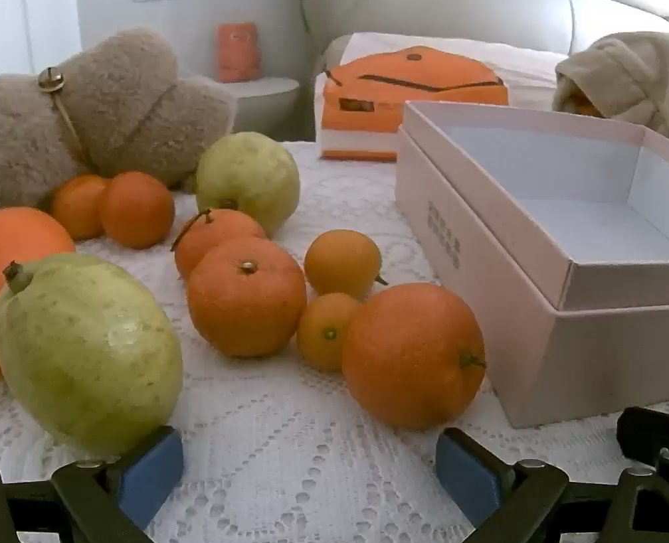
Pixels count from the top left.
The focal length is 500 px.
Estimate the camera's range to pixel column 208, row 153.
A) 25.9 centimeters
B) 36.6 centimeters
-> A) 25.9 centimeters
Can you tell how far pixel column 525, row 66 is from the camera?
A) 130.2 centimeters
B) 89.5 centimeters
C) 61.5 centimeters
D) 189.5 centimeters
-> B) 89.5 centimeters
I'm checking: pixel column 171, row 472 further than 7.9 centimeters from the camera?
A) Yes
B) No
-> A) Yes
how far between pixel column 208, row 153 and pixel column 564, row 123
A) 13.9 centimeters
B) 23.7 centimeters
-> B) 23.7 centimeters
